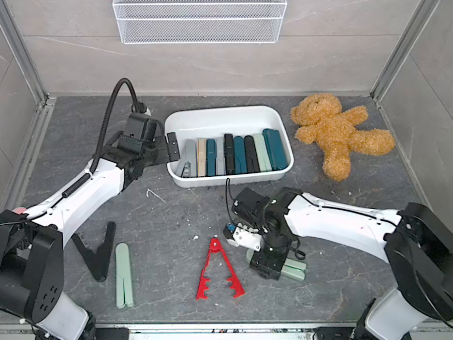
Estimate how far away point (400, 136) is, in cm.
117.8
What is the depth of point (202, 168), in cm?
100.5
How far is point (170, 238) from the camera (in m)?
0.908
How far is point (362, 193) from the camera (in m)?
0.994
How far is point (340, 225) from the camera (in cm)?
53.5
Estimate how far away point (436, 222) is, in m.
0.484
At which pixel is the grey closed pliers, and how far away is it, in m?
(220, 145), 1.050 m
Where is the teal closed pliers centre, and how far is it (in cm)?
(210, 165), 100.8 cm
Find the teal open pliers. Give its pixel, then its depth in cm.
(238, 141), 106.7 cm
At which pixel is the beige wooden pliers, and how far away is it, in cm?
(201, 142), 105.9 cm
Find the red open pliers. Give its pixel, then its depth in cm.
(215, 246), 87.3 cm
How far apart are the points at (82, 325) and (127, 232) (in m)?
0.294
